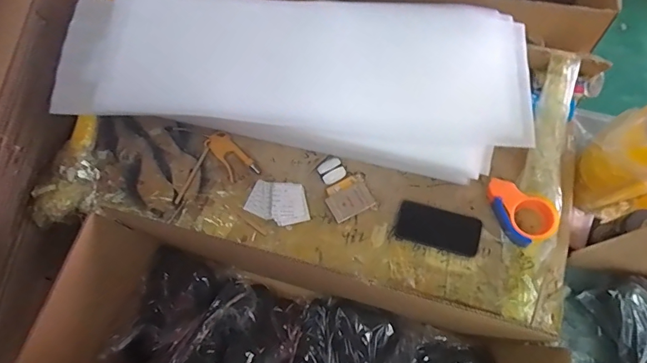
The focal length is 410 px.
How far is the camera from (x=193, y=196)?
2.846ft

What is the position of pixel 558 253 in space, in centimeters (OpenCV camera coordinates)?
(45.6, 14.0, 80.4)

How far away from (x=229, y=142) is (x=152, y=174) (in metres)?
0.18

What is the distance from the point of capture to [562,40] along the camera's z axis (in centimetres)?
85.9

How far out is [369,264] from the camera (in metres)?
0.81

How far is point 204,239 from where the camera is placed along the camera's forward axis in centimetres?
74.5

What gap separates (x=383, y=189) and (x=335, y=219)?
0.12 meters

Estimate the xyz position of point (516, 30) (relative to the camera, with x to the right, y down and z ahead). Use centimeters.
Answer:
(37.5, -29.4, 80.5)

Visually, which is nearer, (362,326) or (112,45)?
(112,45)

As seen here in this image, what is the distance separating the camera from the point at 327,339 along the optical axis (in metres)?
0.88

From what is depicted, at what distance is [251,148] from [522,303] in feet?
2.03

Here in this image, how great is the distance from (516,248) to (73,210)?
883 millimetres

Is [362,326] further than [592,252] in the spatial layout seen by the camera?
Yes

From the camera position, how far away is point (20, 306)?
34.04 inches

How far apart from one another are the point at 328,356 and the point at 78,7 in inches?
34.35

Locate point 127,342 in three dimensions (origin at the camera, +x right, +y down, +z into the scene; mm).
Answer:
(-400, 327, 842)

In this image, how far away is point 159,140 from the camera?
901 mm

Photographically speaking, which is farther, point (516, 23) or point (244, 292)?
point (244, 292)

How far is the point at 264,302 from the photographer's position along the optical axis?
0.92 metres

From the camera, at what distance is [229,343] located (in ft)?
2.96

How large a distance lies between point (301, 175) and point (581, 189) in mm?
585
